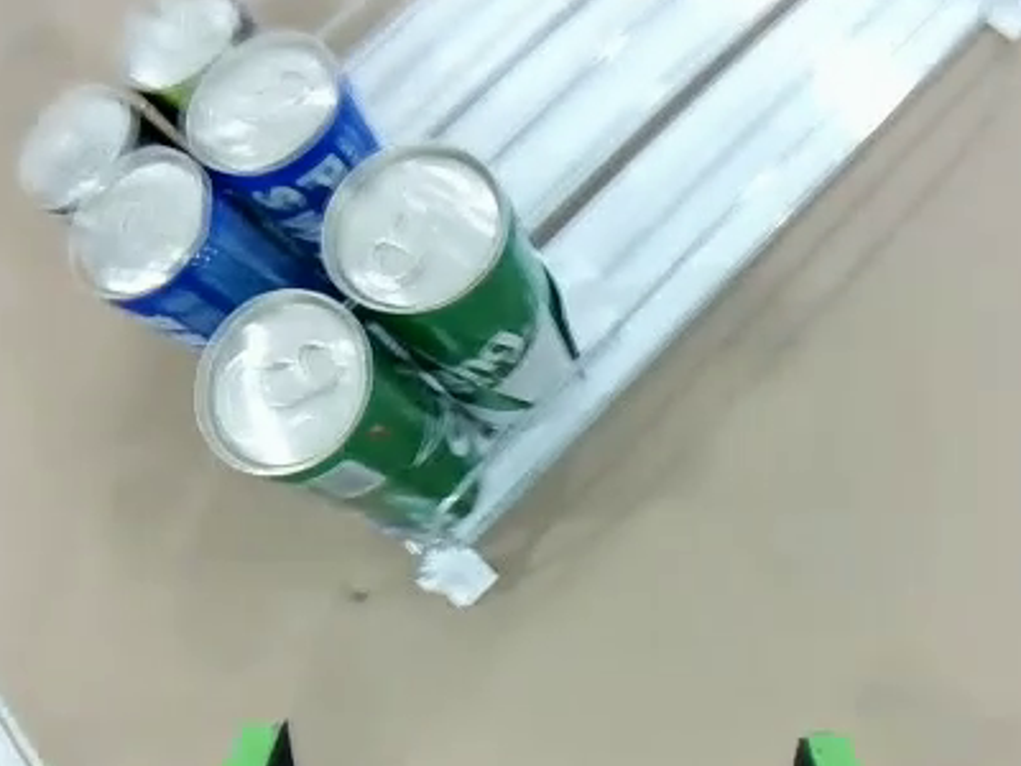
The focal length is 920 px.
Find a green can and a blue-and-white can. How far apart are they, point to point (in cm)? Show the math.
Green can: at (310, 407), depth ≈ 24.0 cm
Blue-and-white can: at (276, 126), depth ≈ 25.5 cm
Gap in the image plane ≈ 8.9 cm
Depth gap = 25.5 − 24.0 = 1.5 cm
Straight-line distance = √(gap in the image plane² + depth gap²) = √(8.9² + 1.5²) = 9.0 cm
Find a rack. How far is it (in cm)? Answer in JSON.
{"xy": [667, 49], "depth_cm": 37.9}
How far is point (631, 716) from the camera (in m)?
0.345
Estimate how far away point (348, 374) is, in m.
0.239
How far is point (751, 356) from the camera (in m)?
0.355
